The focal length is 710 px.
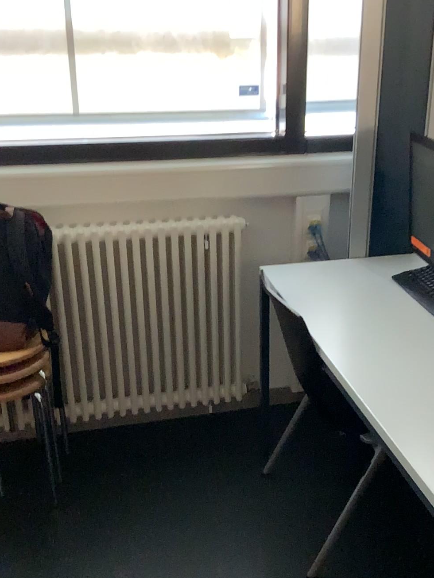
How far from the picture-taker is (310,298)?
2155 mm

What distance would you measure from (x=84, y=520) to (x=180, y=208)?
44.4 inches

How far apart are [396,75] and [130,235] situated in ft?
3.42

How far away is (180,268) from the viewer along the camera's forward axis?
2617 millimetres

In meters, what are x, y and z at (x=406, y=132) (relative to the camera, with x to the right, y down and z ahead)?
(0.64, -0.53, 2.36)

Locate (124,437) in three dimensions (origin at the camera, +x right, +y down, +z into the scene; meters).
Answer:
(-0.36, 0.58, 2.75)

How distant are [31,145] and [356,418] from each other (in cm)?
156

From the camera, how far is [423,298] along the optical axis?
6.98 ft

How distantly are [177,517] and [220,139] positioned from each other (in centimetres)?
138

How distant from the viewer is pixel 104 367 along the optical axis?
2.68 metres

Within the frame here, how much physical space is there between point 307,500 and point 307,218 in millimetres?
1018

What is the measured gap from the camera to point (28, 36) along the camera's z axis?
8.17 feet

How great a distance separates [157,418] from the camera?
2819mm

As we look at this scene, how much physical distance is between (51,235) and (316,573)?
1397 mm

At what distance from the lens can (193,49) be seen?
8.57ft

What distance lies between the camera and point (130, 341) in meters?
2.67

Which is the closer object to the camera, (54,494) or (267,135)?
(54,494)

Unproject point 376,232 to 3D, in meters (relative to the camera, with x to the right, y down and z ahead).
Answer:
(0.56, -0.20, 2.45)

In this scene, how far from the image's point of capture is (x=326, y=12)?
2.83 meters

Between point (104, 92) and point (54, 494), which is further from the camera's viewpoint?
point (104, 92)
